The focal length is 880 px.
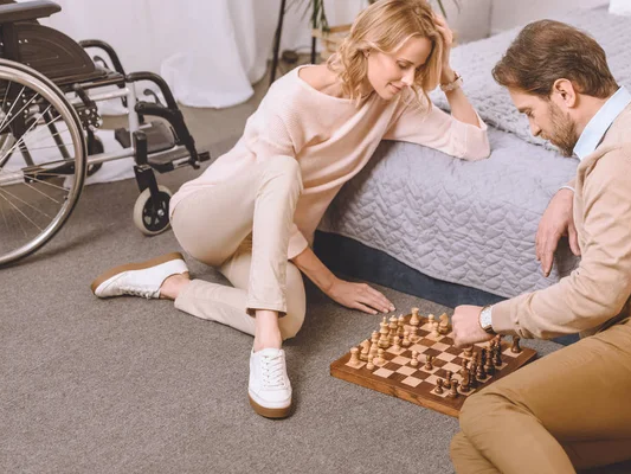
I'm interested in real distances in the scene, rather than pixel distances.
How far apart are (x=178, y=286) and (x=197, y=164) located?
1.99ft

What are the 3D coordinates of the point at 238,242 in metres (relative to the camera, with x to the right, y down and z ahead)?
(-0.18, 0.01, 2.09)

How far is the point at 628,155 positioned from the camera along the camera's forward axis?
1.31 m

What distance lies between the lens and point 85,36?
3693 millimetres

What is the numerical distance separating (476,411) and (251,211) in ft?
2.59

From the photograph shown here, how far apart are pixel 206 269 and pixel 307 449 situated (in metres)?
0.89

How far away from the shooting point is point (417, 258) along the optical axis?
215cm

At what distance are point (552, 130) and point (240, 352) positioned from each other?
0.92 m

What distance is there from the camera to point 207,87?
13.3 ft

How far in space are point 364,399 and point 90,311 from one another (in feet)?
2.69

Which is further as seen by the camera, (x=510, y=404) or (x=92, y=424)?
(x=92, y=424)

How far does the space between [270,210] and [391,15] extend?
481 mm

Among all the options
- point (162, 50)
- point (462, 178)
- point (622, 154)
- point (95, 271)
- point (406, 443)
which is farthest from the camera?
point (162, 50)

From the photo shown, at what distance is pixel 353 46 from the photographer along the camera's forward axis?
6.18 ft

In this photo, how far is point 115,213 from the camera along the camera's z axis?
2.86 meters

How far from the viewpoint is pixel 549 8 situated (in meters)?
4.36

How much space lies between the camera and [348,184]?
7.36 feet

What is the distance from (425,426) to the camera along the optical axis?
1715 millimetres

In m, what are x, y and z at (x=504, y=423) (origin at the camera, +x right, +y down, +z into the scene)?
(0.29, 0.28, 1.32)

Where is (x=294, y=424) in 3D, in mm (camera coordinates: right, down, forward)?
(-43, 375, 1753)

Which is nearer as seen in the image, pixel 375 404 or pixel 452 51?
pixel 375 404

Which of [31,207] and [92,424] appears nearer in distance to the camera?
[92,424]

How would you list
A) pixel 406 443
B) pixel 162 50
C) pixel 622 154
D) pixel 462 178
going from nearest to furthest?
pixel 622 154
pixel 406 443
pixel 462 178
pixel 162 50
